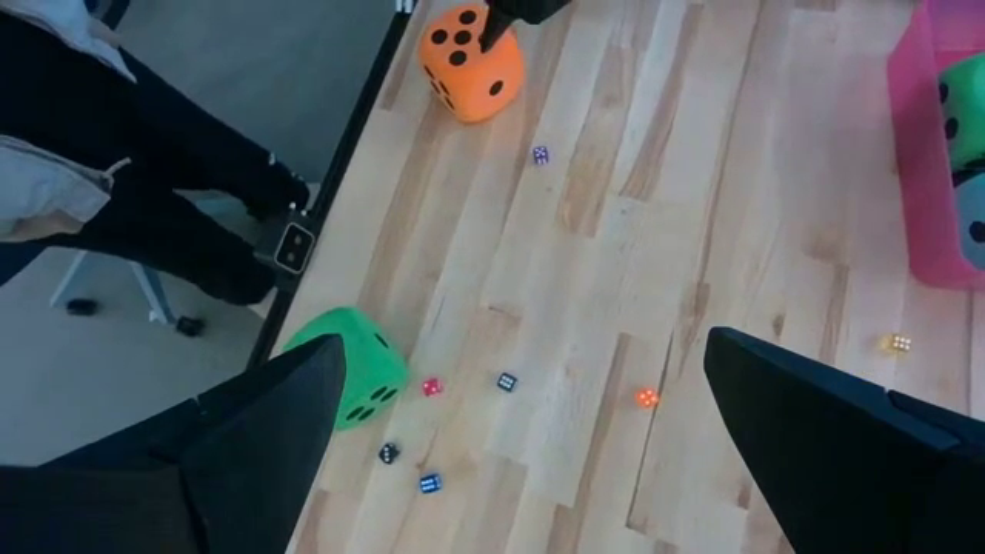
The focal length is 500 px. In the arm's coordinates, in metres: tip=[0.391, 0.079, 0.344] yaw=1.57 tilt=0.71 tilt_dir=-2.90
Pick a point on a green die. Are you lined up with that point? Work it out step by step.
Green die: pixel (377, 376)
Where the gripper would land, going straight down: (582, 421)
Offset right in the picture ≈ -0.165 m
Offset up in the picture ≈ 0.035 m
Picture right, in the arm's axes = (cos(yaw), sin(yaw)) = (cos(1.57), sin(1.57)) = (0.001, 1.000)
Picture up, in the arm's axes = (-sin(yaw), cos(yaw)) = (-1.000, 0.001)
Move = offset right × picture right + offset up × picture up = -0.165 × (0.001, 1.000) + 0.035 × (-1.000, 0.001) = (-0.035, -0.165) m
Goal = tip + move = (0.391, 0.079) + (-0.035, -0.165) = (0.356, -0.086) m
Distance to move = √((-0.035)² + (-0.165)²) = 0.169 m
Lined up (within 0.02 m)? 0.169 ≥ 0.02, so no
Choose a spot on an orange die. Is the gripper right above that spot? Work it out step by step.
Orange die: pixel (477, 79)
Where the gripper would land, going straight down: (582, 421)
Offset right in the picture ≈ -0.077 m
Offset up in the picture ≈ 0.304 m
Picture right, in the arm's axes = (cos(yaw), sin(yaw)) = (cos(1.57), sin(1.57)) = (0.001, 1.000)
Picture up, in the arm's axes = (-sin(yaw), cos(yaw)) = (-1.000, 0.001)
Move = offset right × picture right + offset up × picture up = -0.077 × (0.001, 1.000) + 0.304 × (-1.000, 0.001) = (-0.304, -0.077) m
Goal = tip + move = (0.391, 0.079) + (-0.304, -0.077) = (0.087, 0.002) m
Distance to move = √((-0.304)² + (-0.077)²) = 0.314 m
Lined up (within 0.02 m)? 0.314 ≥ 0.02, so no
